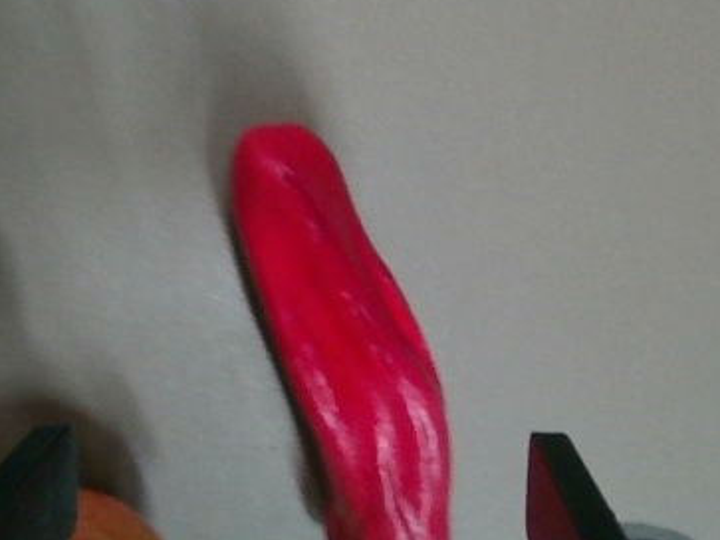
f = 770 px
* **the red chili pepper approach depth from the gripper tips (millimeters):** 20
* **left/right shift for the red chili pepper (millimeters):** right by 10
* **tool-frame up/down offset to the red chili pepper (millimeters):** up by 25
